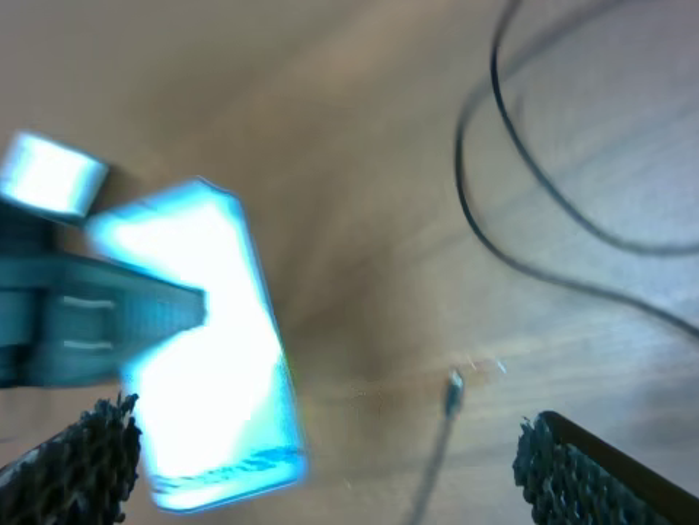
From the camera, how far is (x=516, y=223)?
0.37m

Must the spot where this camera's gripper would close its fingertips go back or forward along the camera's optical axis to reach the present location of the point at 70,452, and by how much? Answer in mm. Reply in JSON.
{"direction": "back", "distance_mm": 21}

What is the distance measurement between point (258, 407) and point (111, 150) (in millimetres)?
559

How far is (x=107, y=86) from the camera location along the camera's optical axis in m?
0.54

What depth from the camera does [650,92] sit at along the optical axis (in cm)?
33.5

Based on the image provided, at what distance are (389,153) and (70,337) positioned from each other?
1.015 feet

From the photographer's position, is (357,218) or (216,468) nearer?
(216,468)

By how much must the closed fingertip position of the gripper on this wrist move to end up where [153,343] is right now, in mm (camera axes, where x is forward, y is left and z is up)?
(138, 95, -6)

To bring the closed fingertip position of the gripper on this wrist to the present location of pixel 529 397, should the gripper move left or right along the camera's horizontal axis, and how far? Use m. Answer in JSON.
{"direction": "right", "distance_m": 0.133}

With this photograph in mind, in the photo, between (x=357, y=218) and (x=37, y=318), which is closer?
(x=37, y=318)

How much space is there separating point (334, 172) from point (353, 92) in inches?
3.30

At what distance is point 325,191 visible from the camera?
1.555 ft

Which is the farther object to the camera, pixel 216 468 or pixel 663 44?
pixel 663 44

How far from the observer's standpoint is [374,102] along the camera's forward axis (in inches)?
18.08

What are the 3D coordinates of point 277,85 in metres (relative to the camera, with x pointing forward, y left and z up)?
(0.535, 0.082, 0.202)

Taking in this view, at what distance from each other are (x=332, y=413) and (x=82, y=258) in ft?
0.88

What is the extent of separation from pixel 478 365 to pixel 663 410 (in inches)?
4.73

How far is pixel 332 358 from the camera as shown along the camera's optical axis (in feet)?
1.43

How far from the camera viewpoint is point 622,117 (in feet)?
1.12

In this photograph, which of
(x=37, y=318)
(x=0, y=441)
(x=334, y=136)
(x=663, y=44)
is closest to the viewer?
(x=37, y=318)

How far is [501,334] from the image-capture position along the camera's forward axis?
0.36 metres

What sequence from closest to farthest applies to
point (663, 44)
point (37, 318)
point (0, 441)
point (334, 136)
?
point (37, 318) < point (663, 44) < point (334, 136) < point (0, 441)

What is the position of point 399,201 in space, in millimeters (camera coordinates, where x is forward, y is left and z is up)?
(427, -45, 55)

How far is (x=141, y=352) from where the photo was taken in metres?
0.23

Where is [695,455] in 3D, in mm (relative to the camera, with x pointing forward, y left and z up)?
(290, -211, -118)

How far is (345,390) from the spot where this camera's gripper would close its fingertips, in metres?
0.34

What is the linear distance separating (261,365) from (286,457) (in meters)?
0.04
